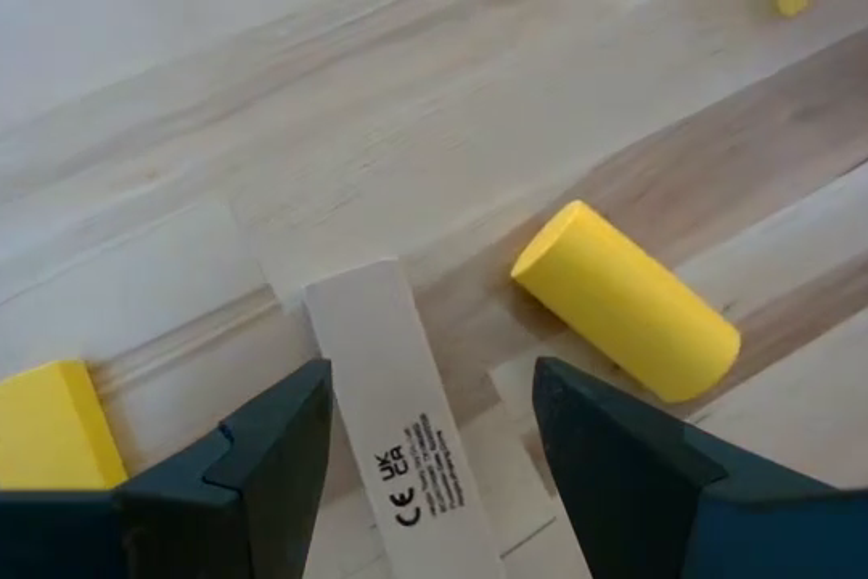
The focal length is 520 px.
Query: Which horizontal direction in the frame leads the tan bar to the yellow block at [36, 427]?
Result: left
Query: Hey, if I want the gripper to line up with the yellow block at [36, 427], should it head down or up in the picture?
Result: down
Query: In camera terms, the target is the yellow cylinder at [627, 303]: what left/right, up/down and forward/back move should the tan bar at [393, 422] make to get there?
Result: right: 6.4 cm / up: 3.6 cm / back: 1.4 cm
